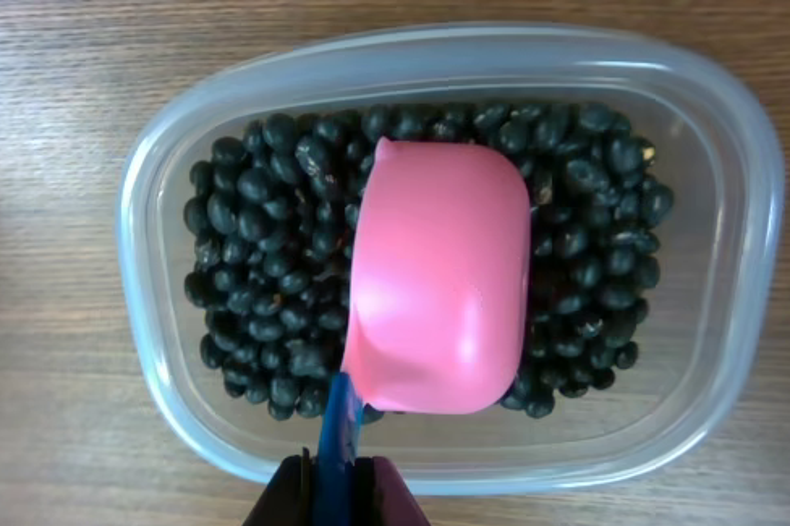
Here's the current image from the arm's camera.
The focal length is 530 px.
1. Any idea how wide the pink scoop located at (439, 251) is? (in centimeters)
4.4
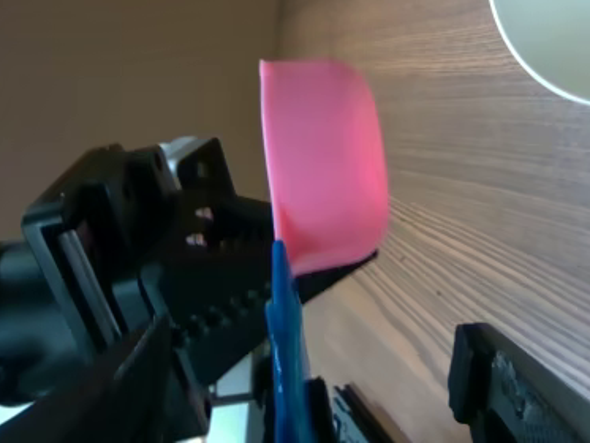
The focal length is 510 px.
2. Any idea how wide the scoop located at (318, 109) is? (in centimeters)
3.5
